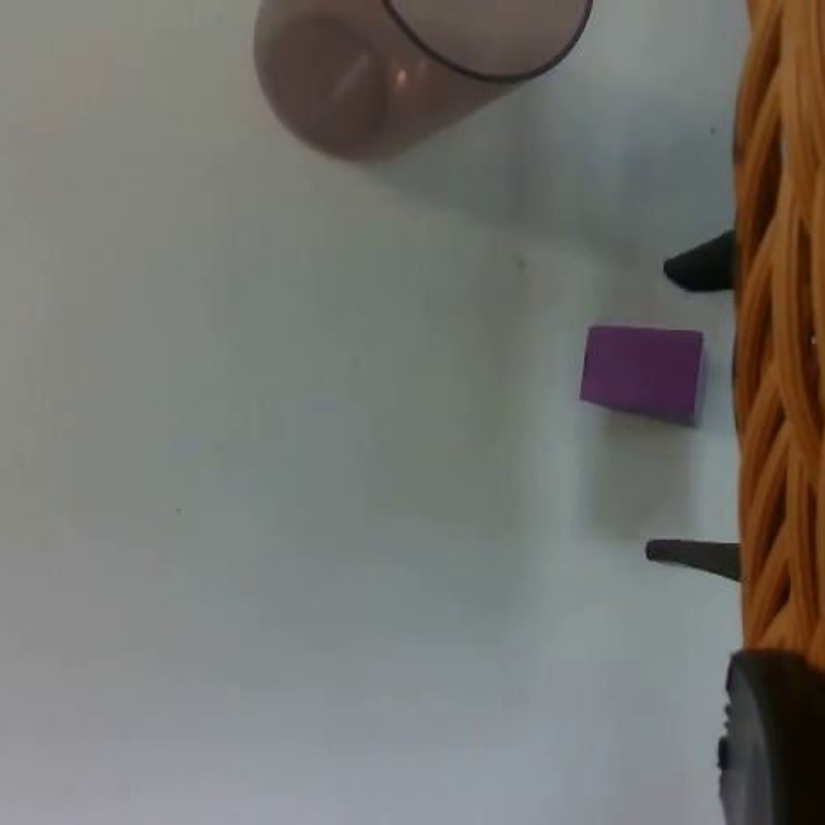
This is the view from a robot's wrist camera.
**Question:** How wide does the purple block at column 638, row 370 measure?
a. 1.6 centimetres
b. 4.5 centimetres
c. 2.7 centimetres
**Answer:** b.

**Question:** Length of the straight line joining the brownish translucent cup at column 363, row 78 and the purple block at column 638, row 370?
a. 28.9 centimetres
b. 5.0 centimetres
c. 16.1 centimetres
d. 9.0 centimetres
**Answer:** c.

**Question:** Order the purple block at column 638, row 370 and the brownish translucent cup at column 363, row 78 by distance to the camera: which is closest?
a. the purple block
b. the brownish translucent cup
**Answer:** b.

